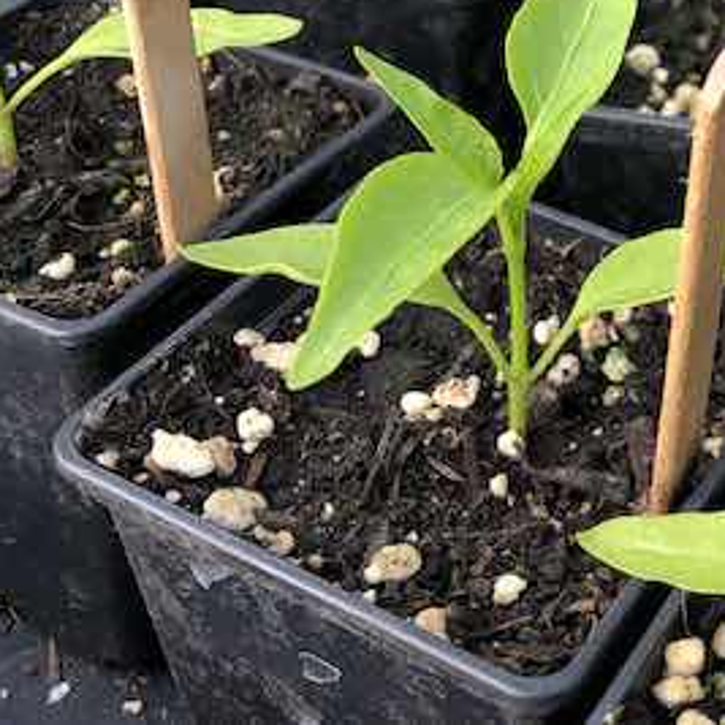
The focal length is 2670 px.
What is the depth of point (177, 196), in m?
0.454
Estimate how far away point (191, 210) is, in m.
0.458
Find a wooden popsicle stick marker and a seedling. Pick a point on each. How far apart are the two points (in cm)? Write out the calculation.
Wooden popsicle stick marker: pixel (699, 270), depth ~ 38.2 cm
Seedling: pixel (481, 196), depth ~ 38.1 cm
Offset in the image plane ~ 3.3 cm
Depth offset = 38.2 - 38.1 = 0.1 cm
Straight-line distance = sqrt(offset in the image plane**2 + depth offset**2) = sqrt(3.3**2 + 0.1**2) = 3.3 cm
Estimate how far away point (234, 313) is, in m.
0.458
